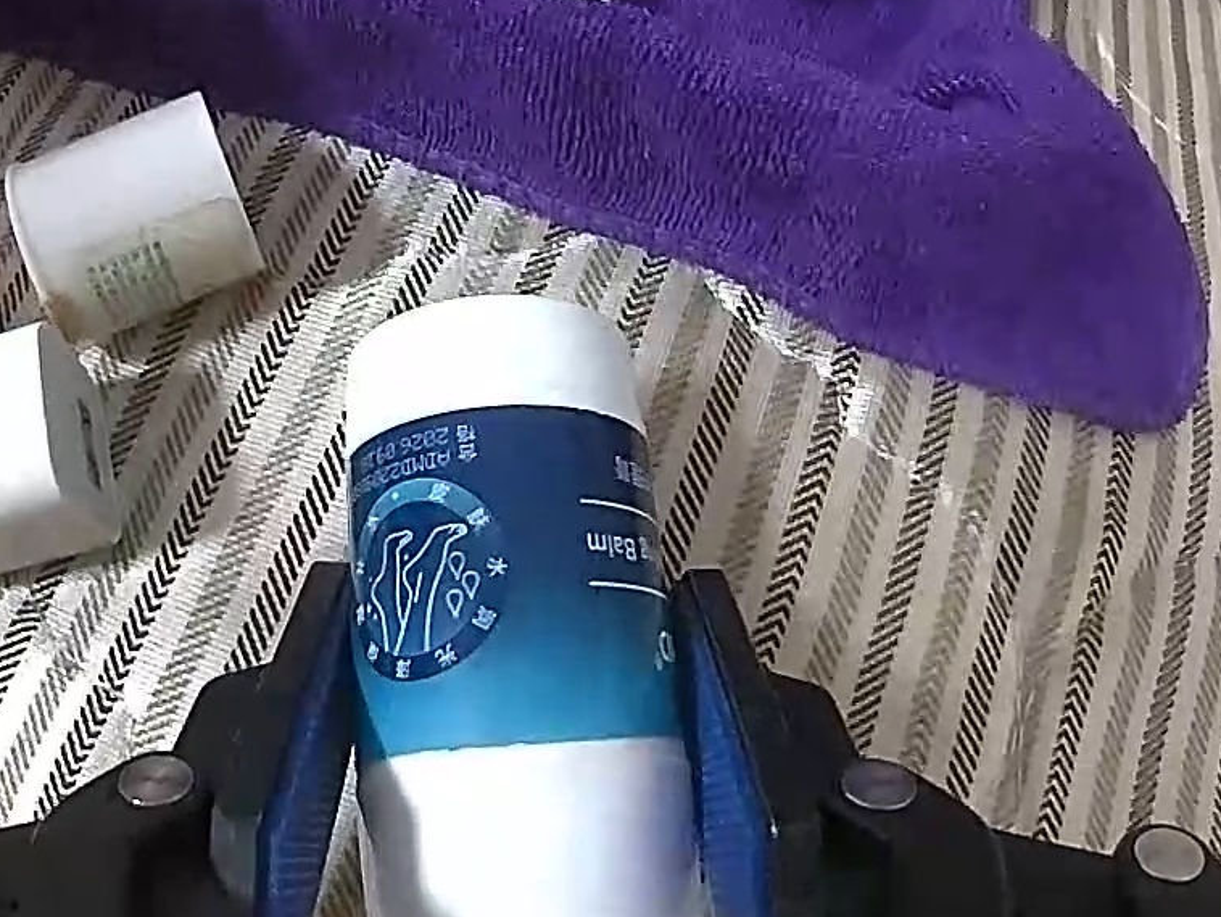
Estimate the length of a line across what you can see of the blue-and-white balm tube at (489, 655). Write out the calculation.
Physical span ≈ 3.1 cm
Edges: (356, 667), (670, 640)
Span in the image = √((670 − 356)² + (667 − 640)²) = 315 px
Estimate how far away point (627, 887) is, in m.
0.078
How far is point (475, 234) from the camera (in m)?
0.151
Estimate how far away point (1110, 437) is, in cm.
13.5
